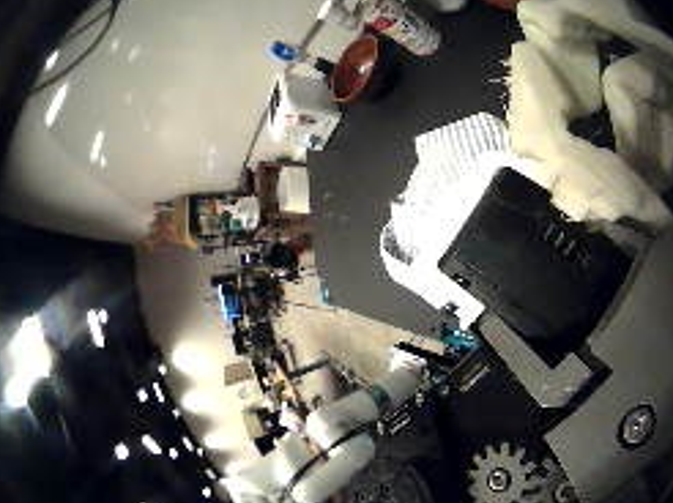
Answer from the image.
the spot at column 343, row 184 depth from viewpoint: 62.9 cm
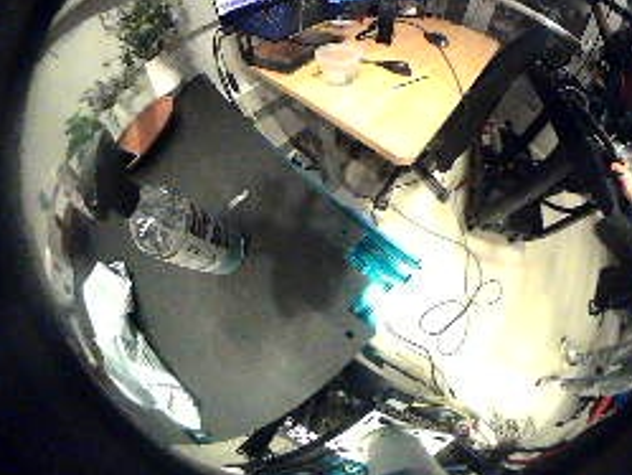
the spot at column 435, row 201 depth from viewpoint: 100.5 cm
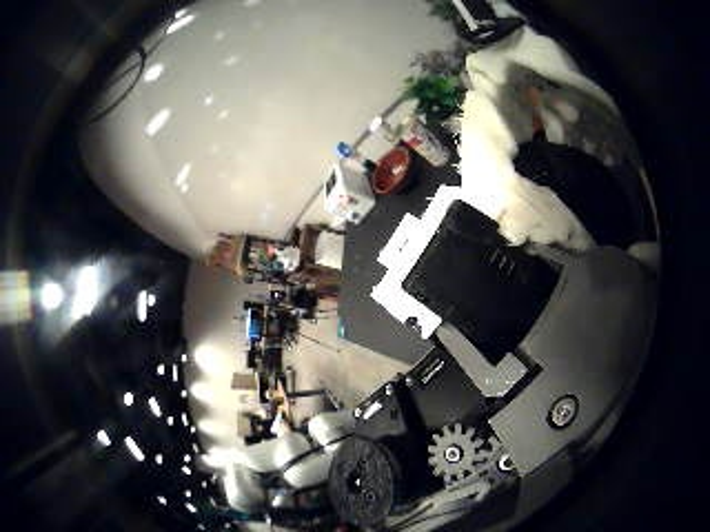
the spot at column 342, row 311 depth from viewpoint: 80.0 cm
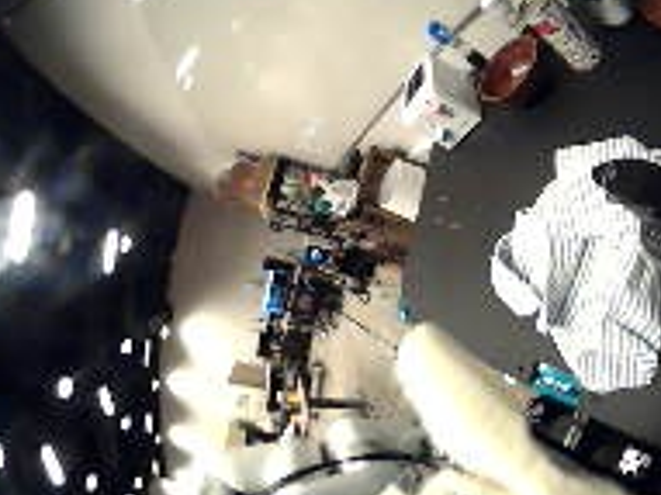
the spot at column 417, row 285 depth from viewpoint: 75.4 cm
